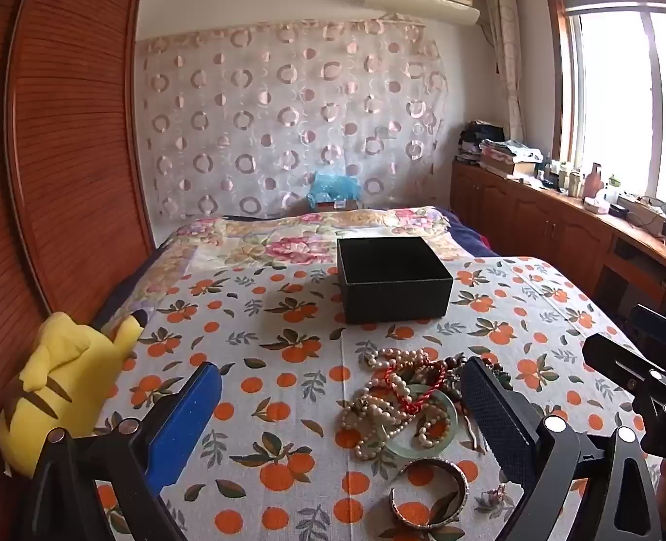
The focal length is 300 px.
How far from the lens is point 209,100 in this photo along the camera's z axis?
1745 mm

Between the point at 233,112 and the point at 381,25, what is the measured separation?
4.163 ft

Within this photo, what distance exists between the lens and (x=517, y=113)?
168.0 cm

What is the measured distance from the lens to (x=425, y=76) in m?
1.84

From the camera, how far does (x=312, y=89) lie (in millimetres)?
1839

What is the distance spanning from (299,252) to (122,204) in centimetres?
78.6

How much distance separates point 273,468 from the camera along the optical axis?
192 mm

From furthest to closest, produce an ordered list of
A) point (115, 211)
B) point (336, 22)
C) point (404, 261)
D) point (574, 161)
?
point (336, 22)
point (574, 161)
point (115, 211)
point (404, 261)

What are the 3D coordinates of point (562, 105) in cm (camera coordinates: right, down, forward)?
(151.9, -113.1, 131.9)

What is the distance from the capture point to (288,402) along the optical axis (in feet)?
0.82

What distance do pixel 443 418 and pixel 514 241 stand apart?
1752 millimetres

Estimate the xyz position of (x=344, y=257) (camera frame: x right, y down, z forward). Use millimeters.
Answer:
(17, -19, 434)

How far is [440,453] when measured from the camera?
0.648ft

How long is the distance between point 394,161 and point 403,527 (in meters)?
2.27

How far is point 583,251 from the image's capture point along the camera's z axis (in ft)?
3.50

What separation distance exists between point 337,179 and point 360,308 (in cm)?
195.4

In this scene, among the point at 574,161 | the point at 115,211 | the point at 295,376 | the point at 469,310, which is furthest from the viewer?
the point at 574,161

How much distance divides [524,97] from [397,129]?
107.5cm

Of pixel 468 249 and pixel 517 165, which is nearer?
pixel 468 249

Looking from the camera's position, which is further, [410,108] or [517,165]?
[410,108]

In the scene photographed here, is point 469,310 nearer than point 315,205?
Yes

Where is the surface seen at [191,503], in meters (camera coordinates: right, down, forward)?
(-0.110, 0.175, 0.155)

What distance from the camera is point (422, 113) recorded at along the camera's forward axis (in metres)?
1.98
